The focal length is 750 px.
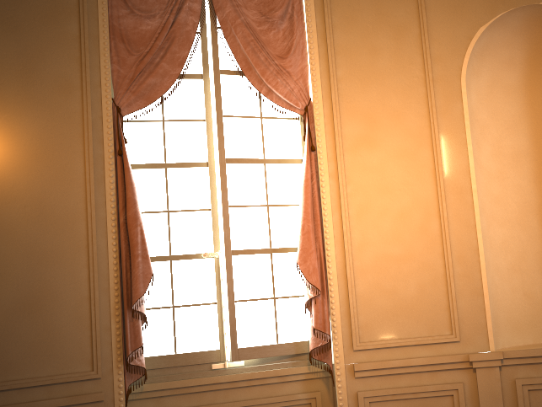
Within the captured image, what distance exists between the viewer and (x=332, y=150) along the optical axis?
5.06 m

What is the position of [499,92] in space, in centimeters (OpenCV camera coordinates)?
(163, -80, 520)

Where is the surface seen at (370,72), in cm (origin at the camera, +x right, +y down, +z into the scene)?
(68, -91, 511)

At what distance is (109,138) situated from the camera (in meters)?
4.82

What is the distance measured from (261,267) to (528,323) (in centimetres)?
187

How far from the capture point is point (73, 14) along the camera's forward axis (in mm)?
4879

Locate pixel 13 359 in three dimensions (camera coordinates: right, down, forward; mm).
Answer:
(-1426, 870, 4388)

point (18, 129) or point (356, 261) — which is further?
point (356, 261)

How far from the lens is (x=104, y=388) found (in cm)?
458

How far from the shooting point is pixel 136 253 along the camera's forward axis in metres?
4.62

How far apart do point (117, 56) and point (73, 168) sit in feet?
2.61

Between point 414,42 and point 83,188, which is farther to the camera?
point 414,42

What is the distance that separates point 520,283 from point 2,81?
3.53m

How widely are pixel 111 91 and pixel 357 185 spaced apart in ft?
5.75

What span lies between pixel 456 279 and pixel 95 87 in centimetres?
261

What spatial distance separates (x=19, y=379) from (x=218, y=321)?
4.08 ft

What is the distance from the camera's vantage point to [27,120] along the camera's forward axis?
4.64 metres

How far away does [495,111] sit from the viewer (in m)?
5.16

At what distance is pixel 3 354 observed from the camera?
4.37 metres

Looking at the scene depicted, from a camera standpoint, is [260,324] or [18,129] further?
[260,324]

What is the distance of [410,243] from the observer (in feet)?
16.1
